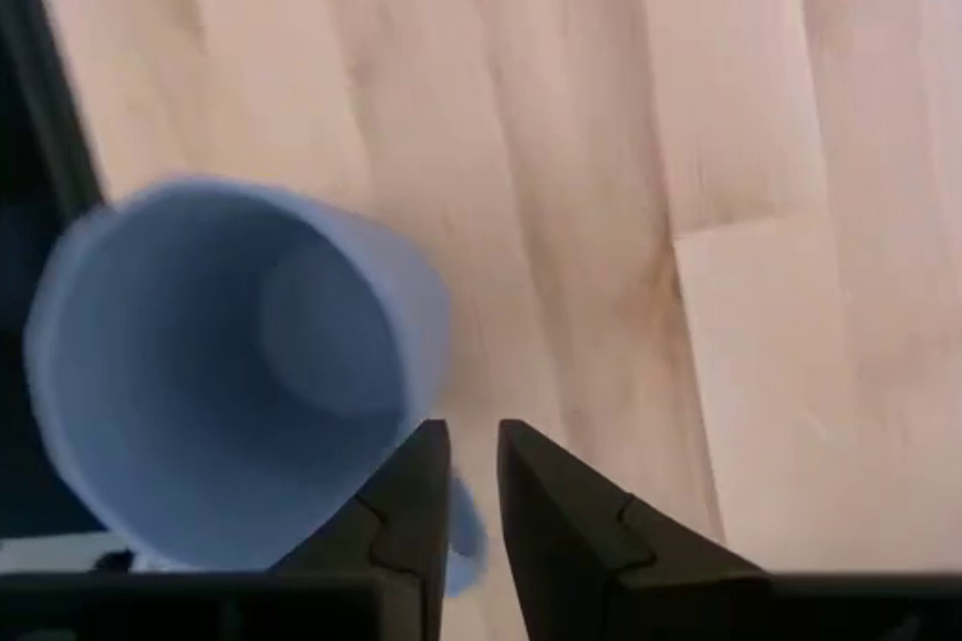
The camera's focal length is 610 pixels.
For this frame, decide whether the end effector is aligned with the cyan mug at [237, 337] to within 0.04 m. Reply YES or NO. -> NO
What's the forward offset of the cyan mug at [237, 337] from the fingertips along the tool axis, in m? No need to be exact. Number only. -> 0.10
